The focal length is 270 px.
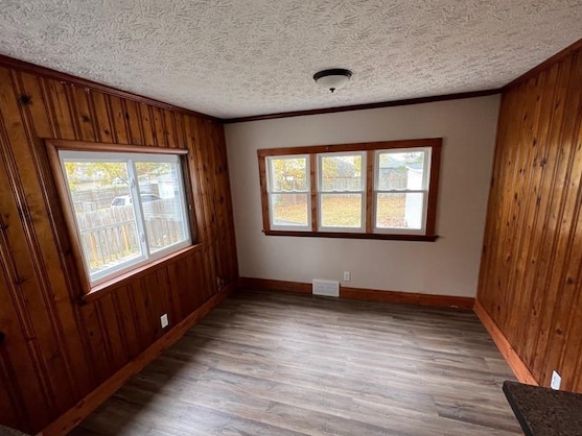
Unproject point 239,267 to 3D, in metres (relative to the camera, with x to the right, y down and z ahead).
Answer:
(-0.77, 0.75, 3.97)

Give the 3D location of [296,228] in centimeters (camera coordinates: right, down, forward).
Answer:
(7, 16, 356)

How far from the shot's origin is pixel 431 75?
208cm

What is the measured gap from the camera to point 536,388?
0.89 metres

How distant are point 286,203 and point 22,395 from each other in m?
2.80

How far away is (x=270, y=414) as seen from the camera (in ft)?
5.99

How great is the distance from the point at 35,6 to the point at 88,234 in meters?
1.47

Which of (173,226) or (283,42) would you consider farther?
(173,226)

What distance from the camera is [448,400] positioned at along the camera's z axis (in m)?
1.86

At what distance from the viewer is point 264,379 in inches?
85.1

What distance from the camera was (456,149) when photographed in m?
2.81

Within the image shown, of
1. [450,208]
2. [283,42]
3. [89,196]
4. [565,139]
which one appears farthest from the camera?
[450,208]

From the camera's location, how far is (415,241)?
122 inches

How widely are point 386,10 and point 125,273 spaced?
8.30 feet

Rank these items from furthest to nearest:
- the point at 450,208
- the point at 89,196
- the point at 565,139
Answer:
1. the point at 450,208
2. the point at 89,196
3. the point at 565,139

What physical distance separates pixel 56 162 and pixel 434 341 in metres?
3.39

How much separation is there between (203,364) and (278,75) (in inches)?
98.1

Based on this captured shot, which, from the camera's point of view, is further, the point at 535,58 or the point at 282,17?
the point at 535,58

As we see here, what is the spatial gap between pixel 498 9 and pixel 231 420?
276 cm

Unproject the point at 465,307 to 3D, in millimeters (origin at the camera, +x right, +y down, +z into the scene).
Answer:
(2055, 1058, 3048)

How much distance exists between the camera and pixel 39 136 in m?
1.70

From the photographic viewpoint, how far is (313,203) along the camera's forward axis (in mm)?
3386

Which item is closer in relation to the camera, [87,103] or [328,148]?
[87,103]
